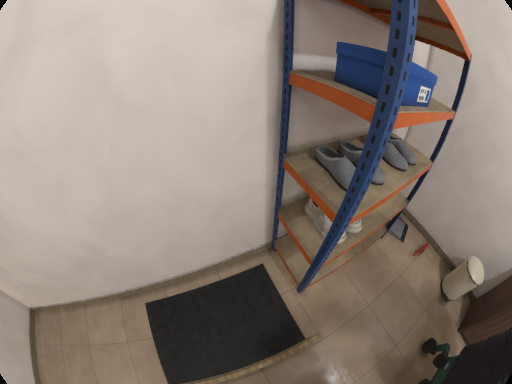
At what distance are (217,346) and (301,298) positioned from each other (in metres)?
0.61

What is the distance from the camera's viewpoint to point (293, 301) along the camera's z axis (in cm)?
105.2

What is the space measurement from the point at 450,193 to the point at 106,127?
6.923ft

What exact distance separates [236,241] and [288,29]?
1071mm

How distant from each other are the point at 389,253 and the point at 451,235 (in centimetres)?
66.7

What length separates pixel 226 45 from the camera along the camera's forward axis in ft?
1.40

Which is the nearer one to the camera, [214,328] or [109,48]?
[109,48]

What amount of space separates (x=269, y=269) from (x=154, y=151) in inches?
40.80

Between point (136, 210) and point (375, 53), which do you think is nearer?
point (375, 53)

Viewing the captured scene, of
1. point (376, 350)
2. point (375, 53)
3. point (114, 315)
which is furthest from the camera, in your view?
point (114, 315)

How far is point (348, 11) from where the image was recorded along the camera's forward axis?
1.421 feet

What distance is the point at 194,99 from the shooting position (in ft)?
1.65

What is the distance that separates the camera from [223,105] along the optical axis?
555 millimetres

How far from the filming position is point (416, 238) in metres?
1.28

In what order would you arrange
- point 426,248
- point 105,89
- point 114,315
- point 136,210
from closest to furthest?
point 105,89 < point 136,210 < point 114,315 < point 426,248

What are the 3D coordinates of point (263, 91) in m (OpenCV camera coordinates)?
(0.025, -0.339, 0.577)

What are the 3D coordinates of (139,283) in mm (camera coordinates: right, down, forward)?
(-775, 609, 991)

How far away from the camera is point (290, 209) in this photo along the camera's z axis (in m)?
1.02

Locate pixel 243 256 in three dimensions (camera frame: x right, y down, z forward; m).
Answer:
(-0.087, 0.448, 1.261)

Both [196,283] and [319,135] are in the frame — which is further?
[196,283]

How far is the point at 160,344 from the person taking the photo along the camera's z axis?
807 millimetres

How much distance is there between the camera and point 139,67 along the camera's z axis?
36.3 centimetres

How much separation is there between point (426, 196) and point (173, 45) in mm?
1977
